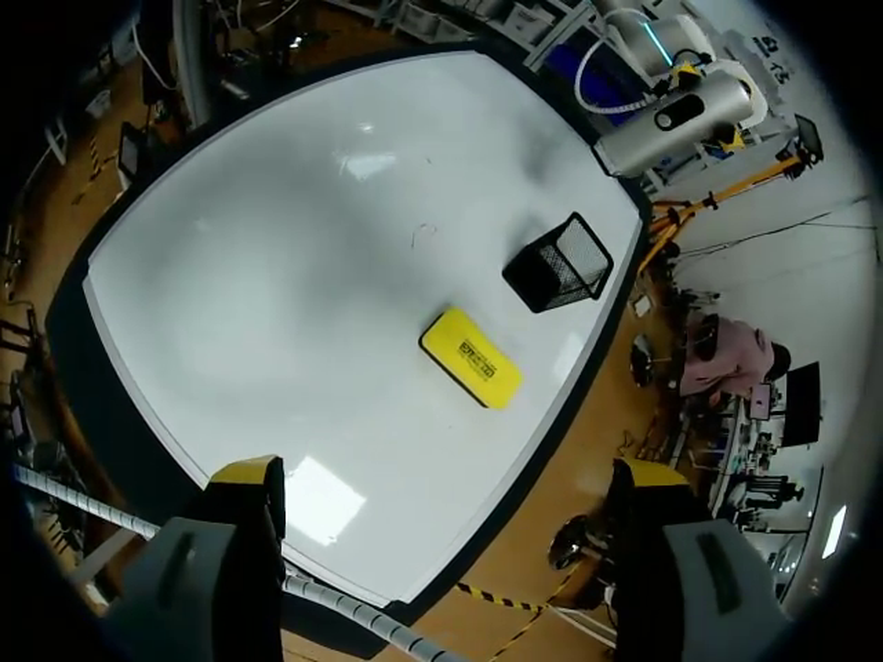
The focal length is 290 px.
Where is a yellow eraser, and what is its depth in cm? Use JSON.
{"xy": [455, 344], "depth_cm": 27.9}
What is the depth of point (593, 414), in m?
1.45
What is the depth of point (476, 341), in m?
0.29
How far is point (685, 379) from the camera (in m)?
1.27
